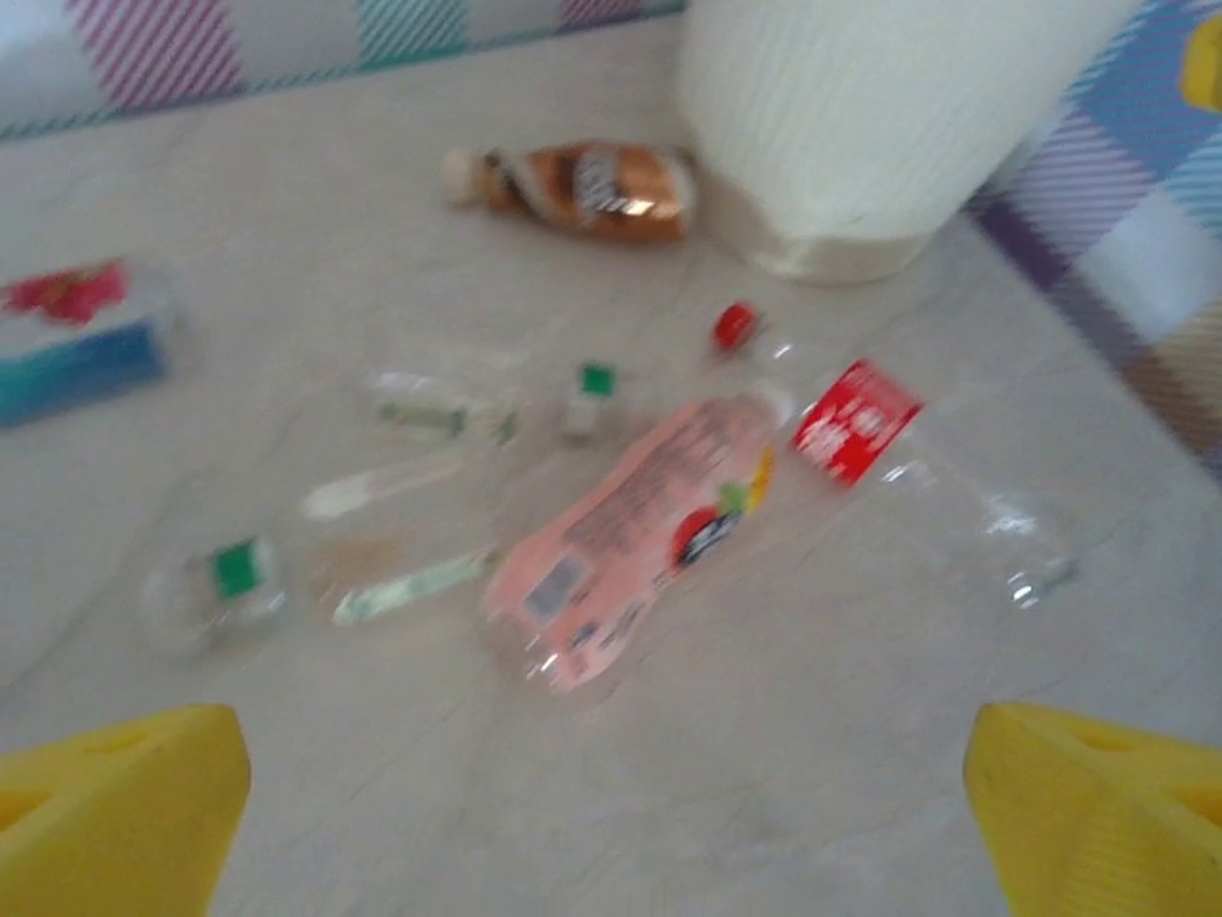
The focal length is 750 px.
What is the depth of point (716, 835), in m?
0.351
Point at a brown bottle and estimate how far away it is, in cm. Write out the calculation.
Pixel: (621, 191)
Edges: (446, 177), (693, 198)
Span in pixels = sqrt((693 - 446)^2 + (198 - 177)^2) = 248 px
Actual span: about 16.1 cm
Distance from the camera = focal length * actual span / span in pixels = 750 * 16.1 / 248 = 48.7 cm
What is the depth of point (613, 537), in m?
0.346
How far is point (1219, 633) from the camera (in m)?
0.459
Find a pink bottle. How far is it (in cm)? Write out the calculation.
Pixel: (569, 593)
Edges: (600, 483), (688, 565)
Span in pixels = sqrt((688 - 600)^2 + (565 - 483)^2) = 120 px
Actual span: about 5.8 cm
Distance from the camera = focal length * actual span / span in pixels = 750 * 5.8 / 120 = 36.2 cm
